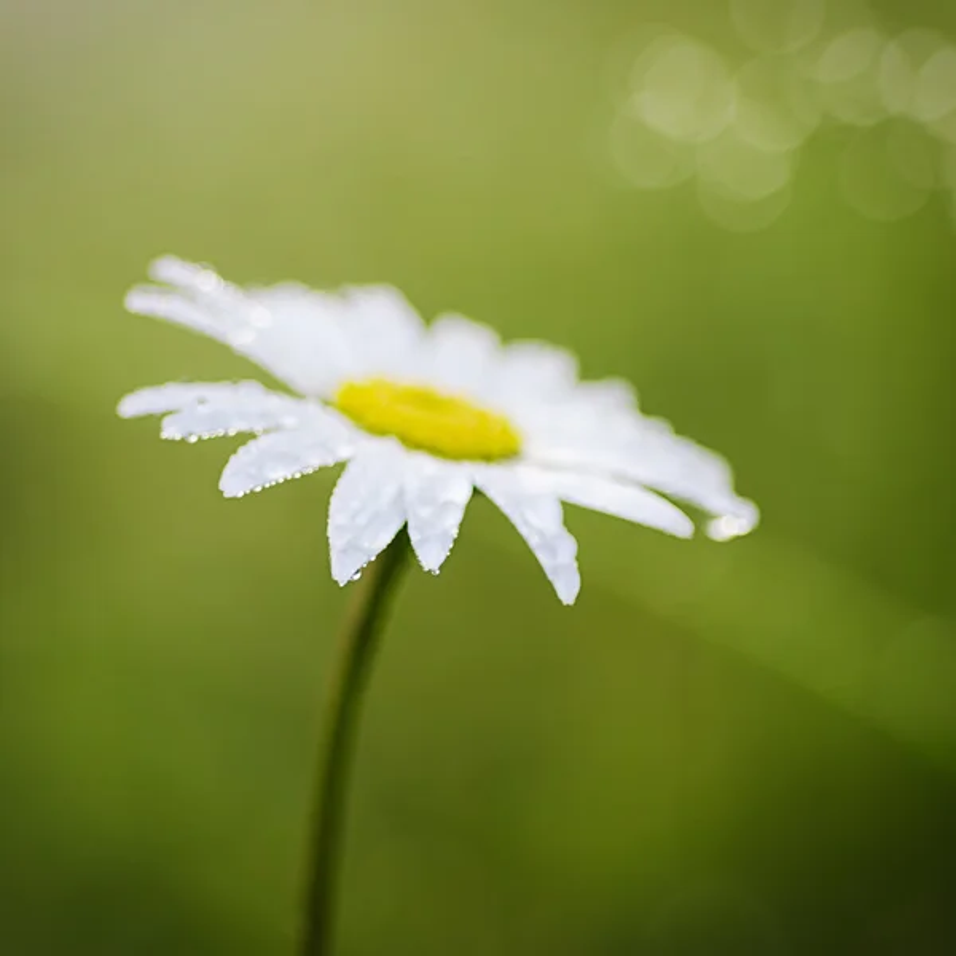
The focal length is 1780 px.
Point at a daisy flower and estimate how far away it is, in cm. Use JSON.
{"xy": [426, 424], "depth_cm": 12.8}
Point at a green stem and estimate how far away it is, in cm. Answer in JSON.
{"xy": [344, 736], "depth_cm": 11.6}
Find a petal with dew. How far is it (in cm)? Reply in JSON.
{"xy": [255, 322], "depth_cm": 13.9}
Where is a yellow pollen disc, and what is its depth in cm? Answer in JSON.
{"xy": [429, 421], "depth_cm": 12.9}
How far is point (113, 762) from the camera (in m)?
0.173
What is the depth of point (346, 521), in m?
0.111
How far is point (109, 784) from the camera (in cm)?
17.1
